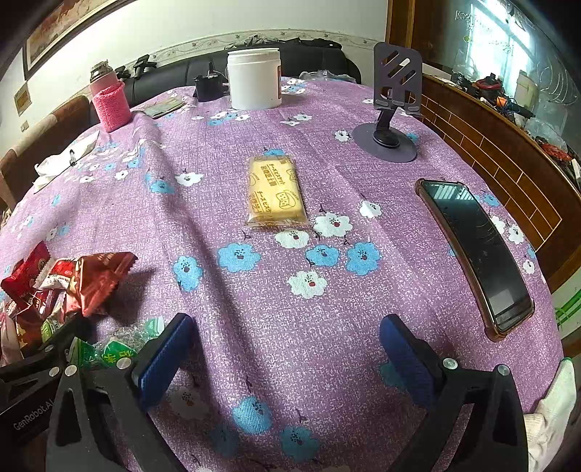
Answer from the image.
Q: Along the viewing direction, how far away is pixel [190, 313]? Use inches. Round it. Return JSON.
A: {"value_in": 4}
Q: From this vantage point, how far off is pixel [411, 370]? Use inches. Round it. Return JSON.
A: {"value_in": 3}
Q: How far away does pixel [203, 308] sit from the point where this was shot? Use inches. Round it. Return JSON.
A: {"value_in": 5}
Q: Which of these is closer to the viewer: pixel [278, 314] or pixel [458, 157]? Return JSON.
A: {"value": "pixel [278, 314]"}
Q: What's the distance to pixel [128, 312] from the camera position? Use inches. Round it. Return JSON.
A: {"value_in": 4}
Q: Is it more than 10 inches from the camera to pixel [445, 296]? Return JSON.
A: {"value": false}
